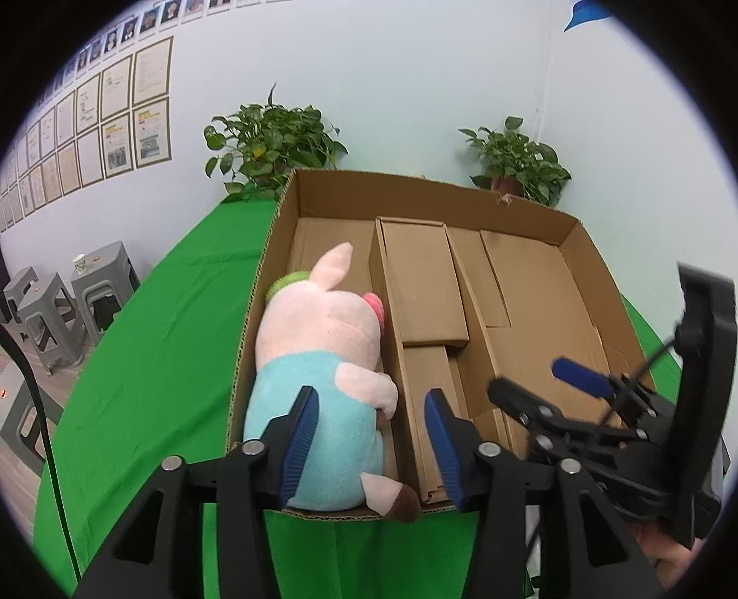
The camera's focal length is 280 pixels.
Please report the distance between the lens and the cardboard box at <595, 281>. Report lengths in m. Number only.
=> 0.337
Please report the distance between the lens and the plush pig at <323, 369>. Report lengths in m. Number only.
=> 0.164
Please report the distance between the lens and pixel <260, 128>. Report lengths in m. Number only.
=> 0.750
Please report the distance between the lens and the green cloth at <152, 369>. Report lengths in m. Number only.
=> 0.273
Please report the distance between the lens and pixel <562, 314>. Report lengths in m. Number only.
=> 0.339
Please report the distance between the lens and pixel <591, 349>. Report lengths in m. Number only.
=> 0.314
